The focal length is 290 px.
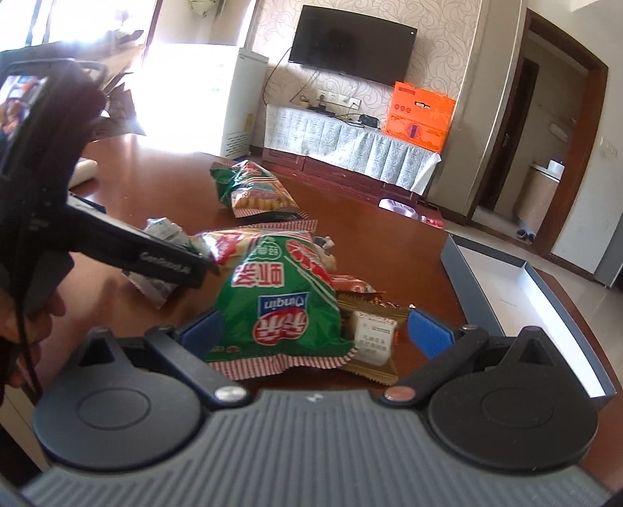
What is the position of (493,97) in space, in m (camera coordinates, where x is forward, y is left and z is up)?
(1.782, -1.411, 1.150)

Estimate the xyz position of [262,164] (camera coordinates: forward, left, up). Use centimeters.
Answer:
(211.6, 41.1, 58.2)

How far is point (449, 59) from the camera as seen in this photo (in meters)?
1.79

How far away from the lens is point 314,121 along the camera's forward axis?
1.87 metres

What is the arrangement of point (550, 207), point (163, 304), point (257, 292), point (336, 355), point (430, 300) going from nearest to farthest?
1. point (257, 292)
2. point (336, 355)
3. point (163, 304)
4. point (430, 300)
5. point (550, 207)

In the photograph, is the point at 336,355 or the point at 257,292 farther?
the point at 336,355

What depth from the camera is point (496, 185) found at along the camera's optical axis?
320.7 cm

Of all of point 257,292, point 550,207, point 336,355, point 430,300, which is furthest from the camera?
point 550,207

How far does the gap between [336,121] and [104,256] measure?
1.91 m

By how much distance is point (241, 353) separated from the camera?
167 mm

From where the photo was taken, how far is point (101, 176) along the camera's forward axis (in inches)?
15.44

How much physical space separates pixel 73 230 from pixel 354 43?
2.36 metres

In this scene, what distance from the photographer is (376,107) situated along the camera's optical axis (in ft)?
6.94

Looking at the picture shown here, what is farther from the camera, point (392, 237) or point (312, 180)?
point (312, 180)

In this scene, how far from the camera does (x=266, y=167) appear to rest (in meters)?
2.11

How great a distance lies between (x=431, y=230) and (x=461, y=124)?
6.315ft

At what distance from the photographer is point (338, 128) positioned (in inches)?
72.59

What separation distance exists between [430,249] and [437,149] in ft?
5.09

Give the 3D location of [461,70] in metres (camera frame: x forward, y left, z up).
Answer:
(1.797, -1.153, 1.362)

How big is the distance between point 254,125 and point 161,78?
0.93m

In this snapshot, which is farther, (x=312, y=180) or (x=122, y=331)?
(x=312, y=180)

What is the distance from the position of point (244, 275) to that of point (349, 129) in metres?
1.85

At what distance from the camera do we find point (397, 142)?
177.5 centimetres
